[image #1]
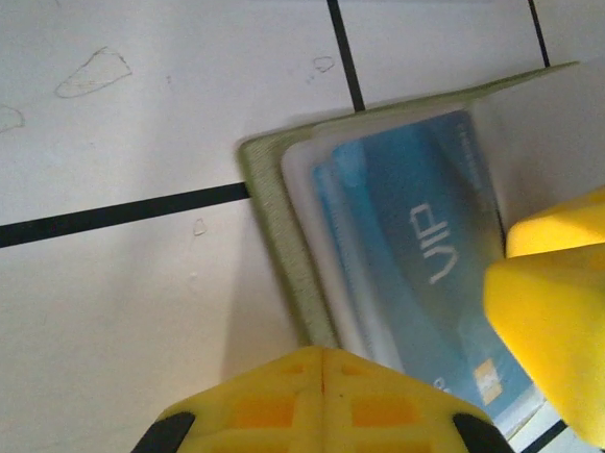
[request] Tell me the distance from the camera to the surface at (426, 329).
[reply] 0.104 meters
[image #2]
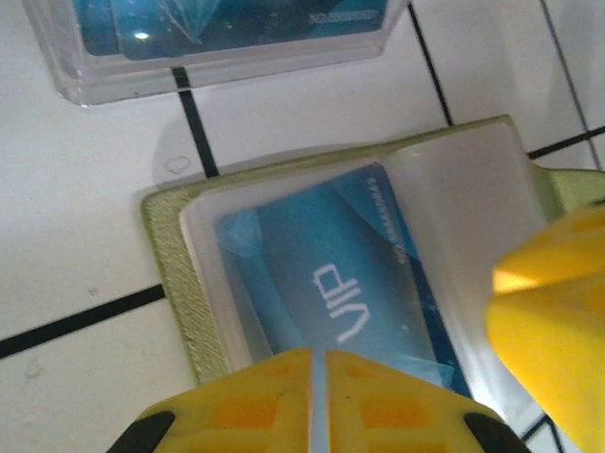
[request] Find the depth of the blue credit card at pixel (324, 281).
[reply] 0.112 meters
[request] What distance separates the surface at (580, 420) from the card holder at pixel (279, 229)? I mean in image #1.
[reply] 0.071 meters
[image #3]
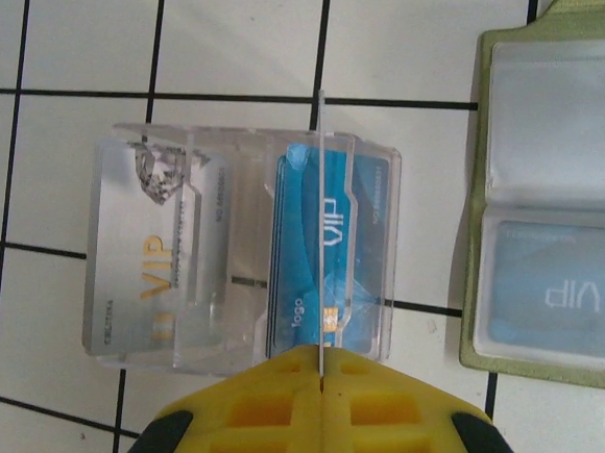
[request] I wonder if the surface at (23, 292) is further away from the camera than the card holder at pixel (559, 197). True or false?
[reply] True
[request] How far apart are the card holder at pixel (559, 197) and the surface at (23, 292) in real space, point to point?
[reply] 0.308 meters
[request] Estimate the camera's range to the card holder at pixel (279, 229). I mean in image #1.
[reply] 0.098 meters
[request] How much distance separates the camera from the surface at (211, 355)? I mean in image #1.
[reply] 0.089 meters
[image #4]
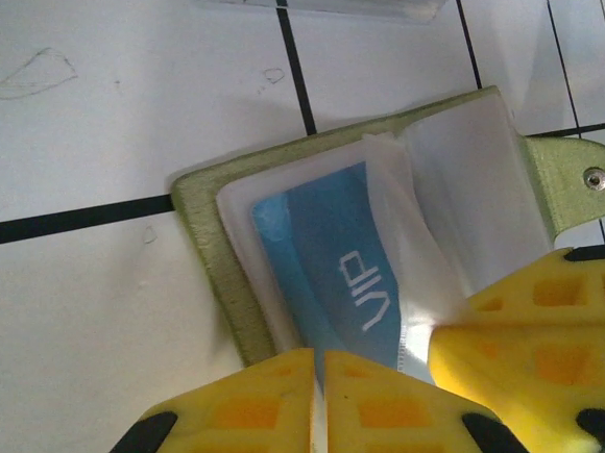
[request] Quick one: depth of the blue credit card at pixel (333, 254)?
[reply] 0.110 meters
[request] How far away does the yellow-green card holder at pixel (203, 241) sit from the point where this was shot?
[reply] 0.096 meters
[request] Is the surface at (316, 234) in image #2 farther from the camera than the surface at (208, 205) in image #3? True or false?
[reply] False
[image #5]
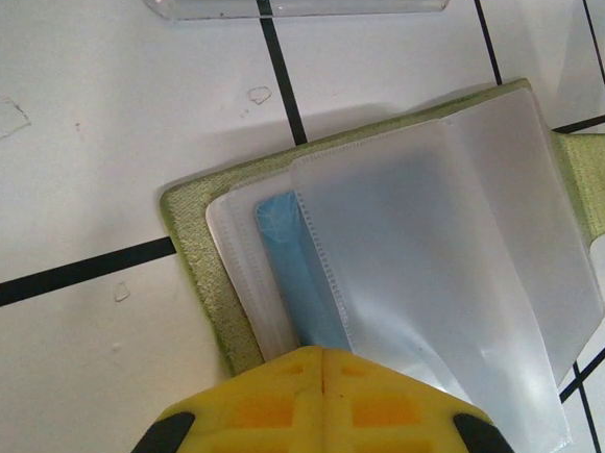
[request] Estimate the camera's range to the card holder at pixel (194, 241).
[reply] 0.089 meters
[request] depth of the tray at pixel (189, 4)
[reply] 0.094 meters
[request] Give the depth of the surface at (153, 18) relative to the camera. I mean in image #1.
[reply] 0.091 meters
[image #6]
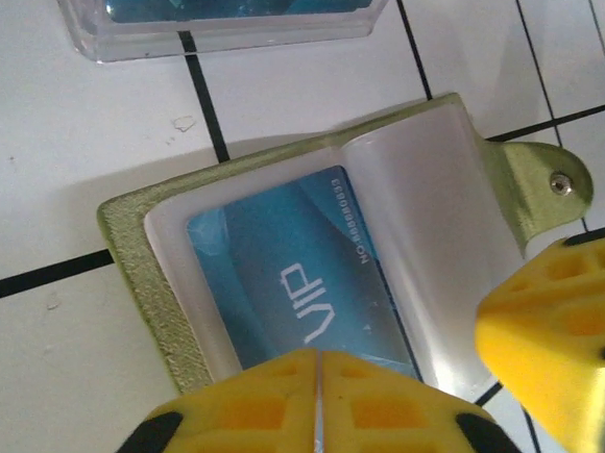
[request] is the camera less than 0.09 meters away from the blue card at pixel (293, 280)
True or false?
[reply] False
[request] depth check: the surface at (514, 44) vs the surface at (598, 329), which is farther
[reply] The surface at (514, 44)
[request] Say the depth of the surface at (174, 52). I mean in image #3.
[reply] 0.237 meters
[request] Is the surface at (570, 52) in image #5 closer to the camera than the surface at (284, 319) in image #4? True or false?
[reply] False
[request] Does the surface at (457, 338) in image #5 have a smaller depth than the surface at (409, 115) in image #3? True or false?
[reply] True
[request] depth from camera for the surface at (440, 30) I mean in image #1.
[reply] 0.134 meters
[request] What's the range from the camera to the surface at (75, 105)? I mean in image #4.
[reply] 0.084 meters
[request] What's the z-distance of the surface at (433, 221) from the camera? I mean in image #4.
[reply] 0.141 meters
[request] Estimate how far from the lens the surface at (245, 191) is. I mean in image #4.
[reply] 0.101 meters
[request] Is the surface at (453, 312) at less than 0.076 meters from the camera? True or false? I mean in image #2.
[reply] False
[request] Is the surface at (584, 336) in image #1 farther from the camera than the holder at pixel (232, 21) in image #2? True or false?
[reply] False
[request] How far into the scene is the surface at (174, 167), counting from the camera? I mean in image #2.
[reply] 0.109 meters
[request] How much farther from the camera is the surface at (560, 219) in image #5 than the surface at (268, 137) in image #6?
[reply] 0.024 meters
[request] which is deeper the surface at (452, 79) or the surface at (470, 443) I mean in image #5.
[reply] The surface at (452, 79)
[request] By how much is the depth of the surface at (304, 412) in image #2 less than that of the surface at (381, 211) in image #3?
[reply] 0.130 meters
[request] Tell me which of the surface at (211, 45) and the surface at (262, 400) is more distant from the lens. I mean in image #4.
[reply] The surface at (211, 45)
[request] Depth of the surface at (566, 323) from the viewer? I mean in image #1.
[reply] 0.077 meters
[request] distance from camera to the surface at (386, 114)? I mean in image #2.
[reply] 0.146 meters
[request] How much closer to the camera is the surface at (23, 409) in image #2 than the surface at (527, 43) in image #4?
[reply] 0.123 meters
